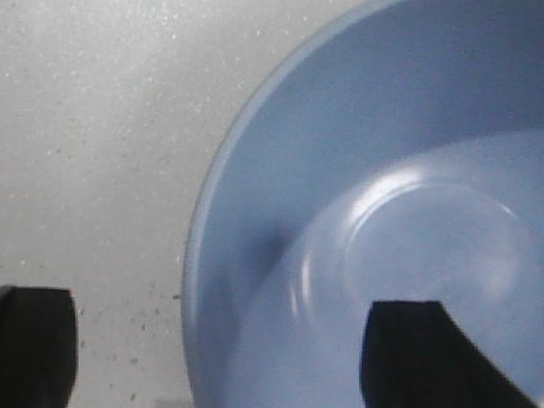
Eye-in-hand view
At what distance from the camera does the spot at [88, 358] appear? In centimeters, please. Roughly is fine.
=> It's 18cm away.
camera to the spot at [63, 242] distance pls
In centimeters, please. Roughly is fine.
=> It's about 18cm away.
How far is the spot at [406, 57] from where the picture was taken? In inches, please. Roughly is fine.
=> Roughly 6in from the viewpoint.
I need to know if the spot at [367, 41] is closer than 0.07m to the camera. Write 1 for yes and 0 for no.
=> 0
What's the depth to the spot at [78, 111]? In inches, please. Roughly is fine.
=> The camera is 7in from the spot at [78, 111].
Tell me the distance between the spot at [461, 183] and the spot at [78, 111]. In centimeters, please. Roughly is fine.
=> 12cm or so.
